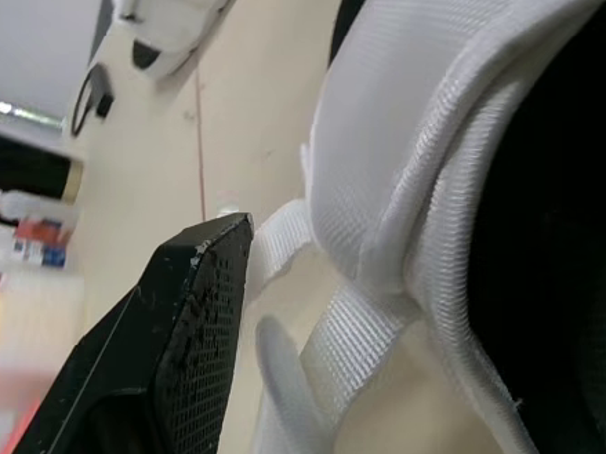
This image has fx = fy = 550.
From where the picture was taken, the point at [377, 364] is about 9.4cm away.
The point at [505, 440] has a depth from the camera of 8.5cm.
The photo places the point at [53, 247] at a depth of 52.7cm.
The depth of the point at [401, 60] is 8.2cm.
Measured from the camera, the point at [492, 8] is 7.0cm away.
